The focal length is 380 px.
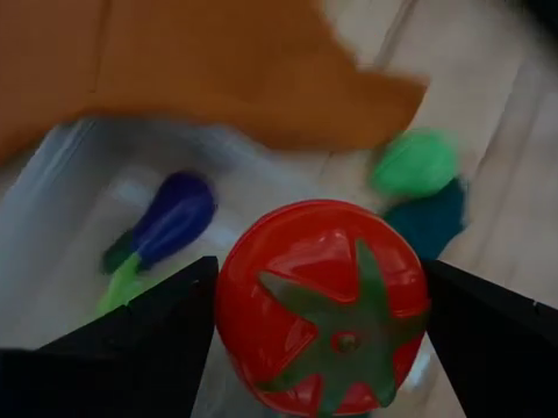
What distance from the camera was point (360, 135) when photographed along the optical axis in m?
0.28

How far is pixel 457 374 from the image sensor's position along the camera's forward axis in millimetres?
85

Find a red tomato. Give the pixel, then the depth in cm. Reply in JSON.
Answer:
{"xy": [322, 307], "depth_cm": 8.0}

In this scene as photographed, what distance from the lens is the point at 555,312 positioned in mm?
69

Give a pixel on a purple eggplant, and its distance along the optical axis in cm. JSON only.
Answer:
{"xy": [173, 217], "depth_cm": 20.3}

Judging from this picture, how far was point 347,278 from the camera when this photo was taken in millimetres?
81

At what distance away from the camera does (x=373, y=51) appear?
305 mm

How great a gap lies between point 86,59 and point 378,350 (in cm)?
15.4

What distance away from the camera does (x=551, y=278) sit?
1.282 ft

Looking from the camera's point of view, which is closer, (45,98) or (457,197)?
(45,98)

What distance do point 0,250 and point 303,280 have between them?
0.19m

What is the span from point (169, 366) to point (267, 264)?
0.094ft

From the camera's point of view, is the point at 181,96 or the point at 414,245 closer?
the point at 181,96

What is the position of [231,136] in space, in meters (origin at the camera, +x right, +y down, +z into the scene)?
(-0.022, -0.035, 0.180)

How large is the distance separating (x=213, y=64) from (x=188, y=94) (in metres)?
0.03

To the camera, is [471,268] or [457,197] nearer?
[457,197]

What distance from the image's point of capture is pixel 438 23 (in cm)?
33.9

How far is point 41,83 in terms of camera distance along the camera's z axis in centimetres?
15.3

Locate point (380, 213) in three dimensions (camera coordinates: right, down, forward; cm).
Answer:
(8.1, 0.3, 30.0)
